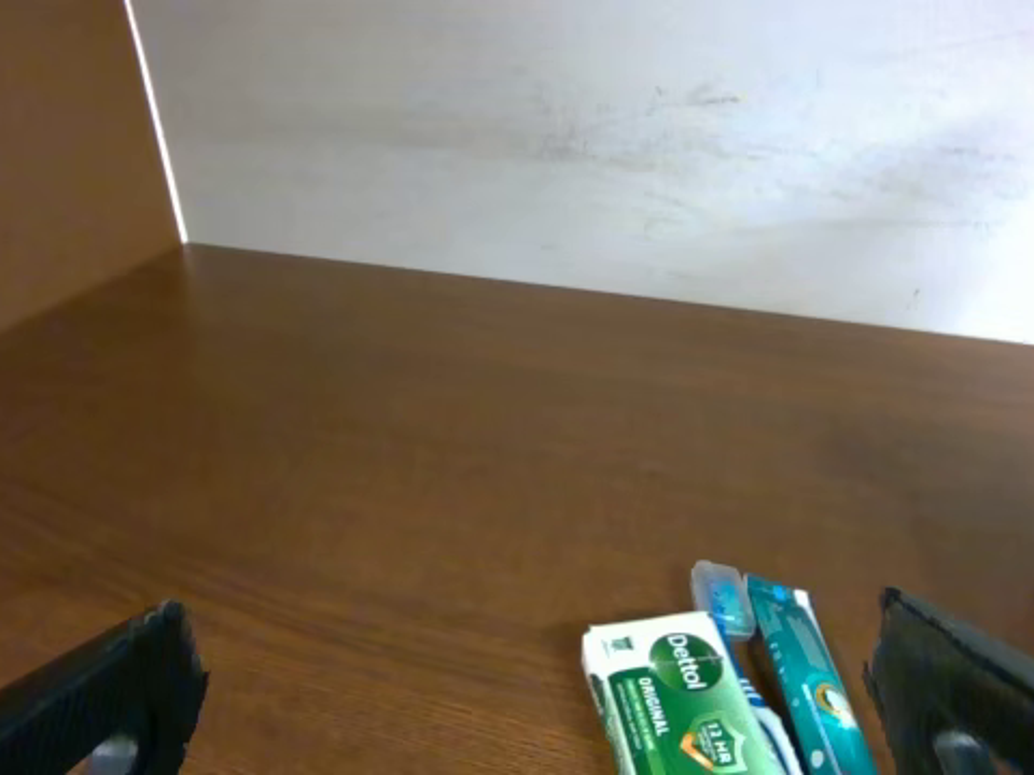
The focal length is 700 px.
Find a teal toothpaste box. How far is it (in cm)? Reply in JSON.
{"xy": [802, 664], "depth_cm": 27.8}
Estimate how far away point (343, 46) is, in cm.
61.6
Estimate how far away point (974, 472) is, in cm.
41.5
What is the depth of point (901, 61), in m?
0.503
